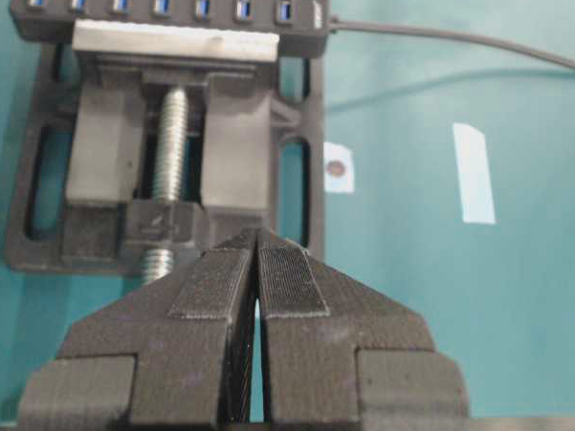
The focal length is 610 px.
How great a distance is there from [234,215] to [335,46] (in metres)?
0.134

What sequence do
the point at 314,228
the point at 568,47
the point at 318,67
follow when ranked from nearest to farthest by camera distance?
the point at 314,228, the point at 318,67, the point at 568,47

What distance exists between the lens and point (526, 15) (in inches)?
15.28

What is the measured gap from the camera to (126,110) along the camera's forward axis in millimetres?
303

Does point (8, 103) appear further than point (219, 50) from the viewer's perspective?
Yes

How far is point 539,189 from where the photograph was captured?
0.342 m

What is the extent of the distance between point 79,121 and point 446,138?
19.9 centimetres

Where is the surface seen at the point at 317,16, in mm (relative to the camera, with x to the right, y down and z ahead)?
(14, -97, 298)

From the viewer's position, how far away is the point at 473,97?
36.1 centimetres

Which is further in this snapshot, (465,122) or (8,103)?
(465,122)

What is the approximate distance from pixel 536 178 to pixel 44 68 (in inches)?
11.00

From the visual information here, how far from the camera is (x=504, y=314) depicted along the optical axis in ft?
1.026

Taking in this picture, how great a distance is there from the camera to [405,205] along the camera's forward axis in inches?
12.99

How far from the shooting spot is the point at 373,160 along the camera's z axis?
33.8 centimetres

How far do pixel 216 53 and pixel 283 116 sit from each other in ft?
0.186

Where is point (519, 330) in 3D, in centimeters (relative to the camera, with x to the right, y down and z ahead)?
(11.8, 5.8, 31.0)

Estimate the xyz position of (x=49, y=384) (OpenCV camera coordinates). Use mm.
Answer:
(-30, 22, 77)

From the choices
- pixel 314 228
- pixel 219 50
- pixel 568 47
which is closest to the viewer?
pixel 219 50

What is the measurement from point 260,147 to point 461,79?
14.0cm

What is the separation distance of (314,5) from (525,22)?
0.535 feet

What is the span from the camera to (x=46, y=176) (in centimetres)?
31.5

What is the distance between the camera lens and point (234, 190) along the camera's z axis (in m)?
0.294

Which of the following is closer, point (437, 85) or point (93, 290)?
point (93, 290)
